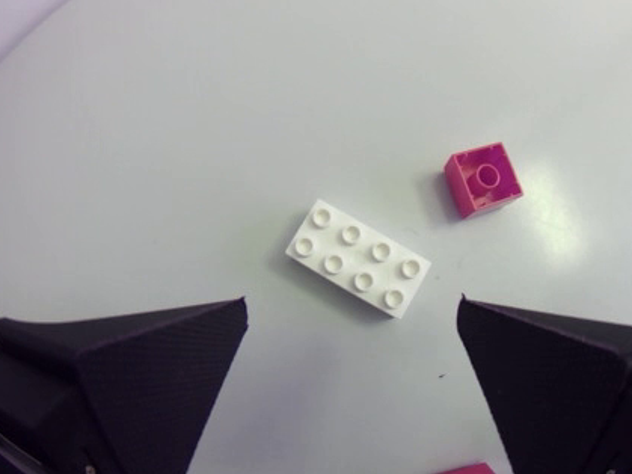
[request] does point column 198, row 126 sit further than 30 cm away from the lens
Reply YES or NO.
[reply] NO
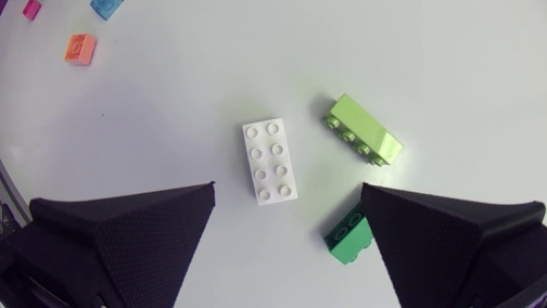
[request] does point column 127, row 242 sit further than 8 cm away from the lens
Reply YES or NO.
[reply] NO
